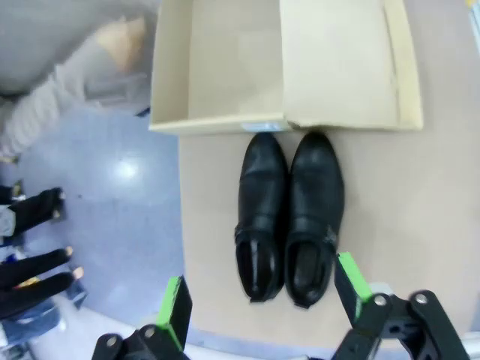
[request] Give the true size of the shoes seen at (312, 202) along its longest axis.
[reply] 27.3 cm
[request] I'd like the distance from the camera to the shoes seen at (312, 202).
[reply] 38.5 cm
